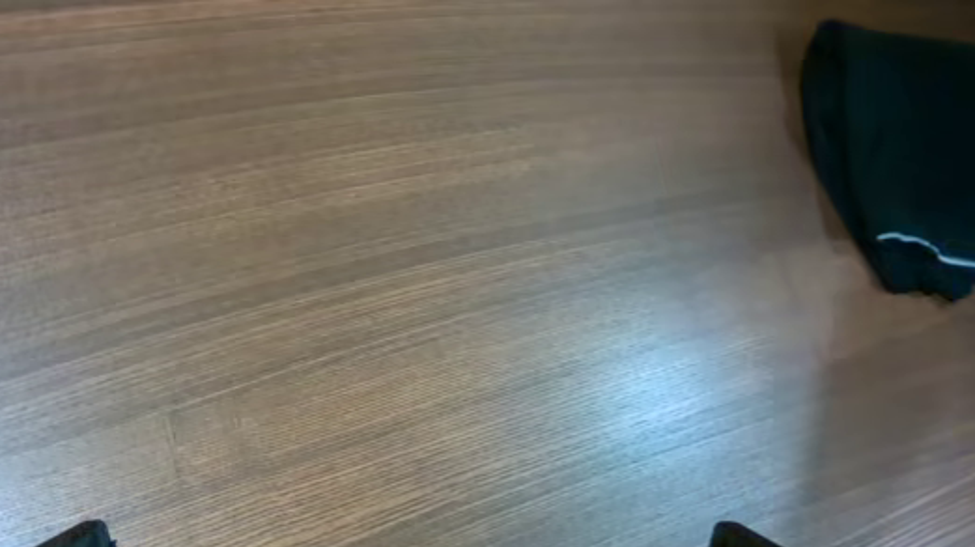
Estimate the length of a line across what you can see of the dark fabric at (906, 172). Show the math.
Physical size ≈ 23.1 cm
Edge pixels: (906, 36), (906, 292)
Apparent size = 292 − 36 = 256 px
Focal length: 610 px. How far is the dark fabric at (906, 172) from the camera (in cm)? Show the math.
Depth = focal length × physical size ÷ apparent size = 610 × 23.1 ÷ 256 = 55.0 cm
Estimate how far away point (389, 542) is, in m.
0.355
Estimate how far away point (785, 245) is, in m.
0.499
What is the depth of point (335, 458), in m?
0.361
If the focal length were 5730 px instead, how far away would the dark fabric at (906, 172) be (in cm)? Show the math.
Depth = focal length × physical size ÷ apparent size = 5730 × 23.1 ÷ 256 = 517.0 cm
